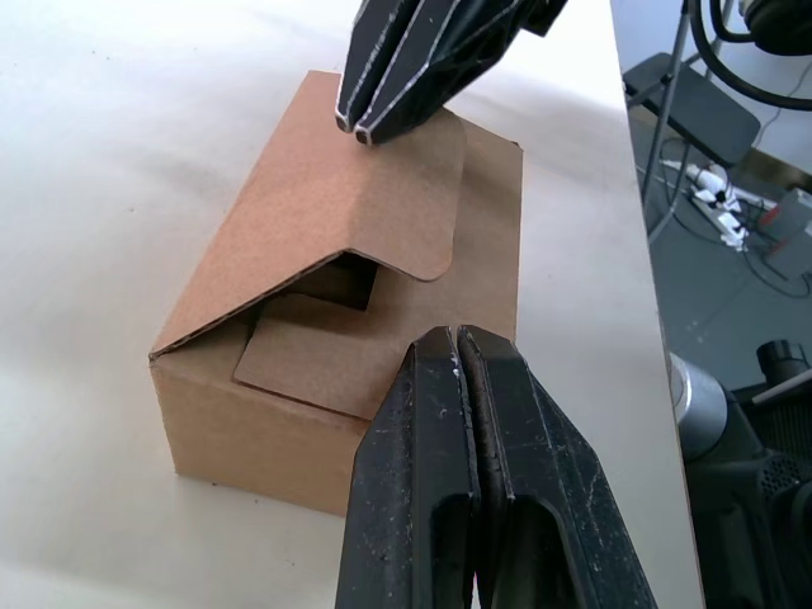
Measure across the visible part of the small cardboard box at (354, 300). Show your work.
Real size ≈ 11.0 cm
Edges: (249, 490), (457, 118)
Size in the image = √((457 - 249)² + (490 - 118)²) = 426 px
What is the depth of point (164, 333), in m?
0.092
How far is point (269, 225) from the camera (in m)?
0.102
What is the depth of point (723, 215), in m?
1.465
